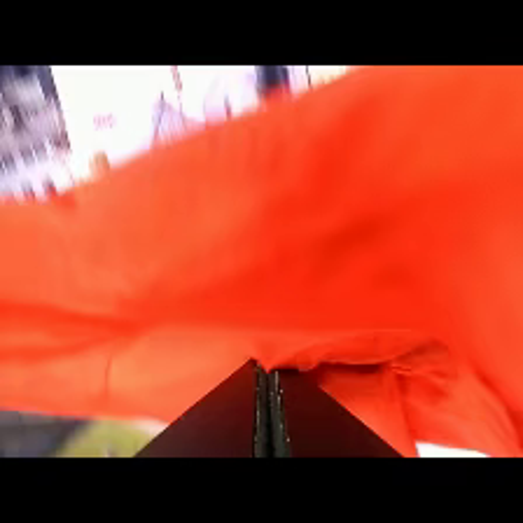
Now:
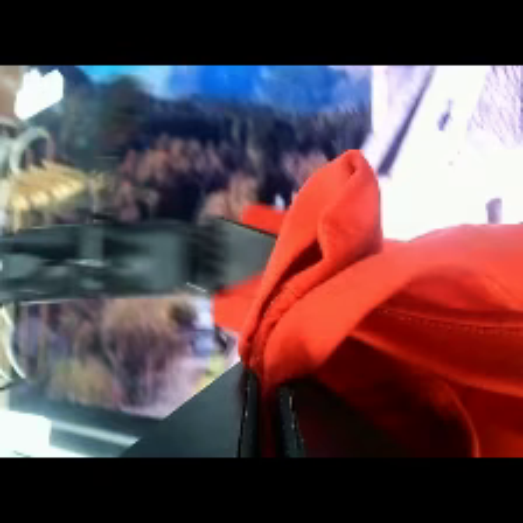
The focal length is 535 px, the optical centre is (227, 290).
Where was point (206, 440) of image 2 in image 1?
on the gripper
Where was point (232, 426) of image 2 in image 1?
on the gripper
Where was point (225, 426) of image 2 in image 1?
on the gripper
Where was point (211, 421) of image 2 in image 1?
on the gripper
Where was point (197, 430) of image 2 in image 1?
on the gripper
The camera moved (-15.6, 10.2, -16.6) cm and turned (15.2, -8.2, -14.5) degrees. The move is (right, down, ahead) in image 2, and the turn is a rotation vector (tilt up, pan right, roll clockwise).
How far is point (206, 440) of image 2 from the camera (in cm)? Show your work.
Match in image 1: it moves with the camera, so can't triangulate
Depth ≈ 10.9 cm
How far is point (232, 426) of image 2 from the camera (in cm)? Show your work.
Match in image 1: it moves with the camera, so can't triangulate
Depth ≈ 11.6 cm
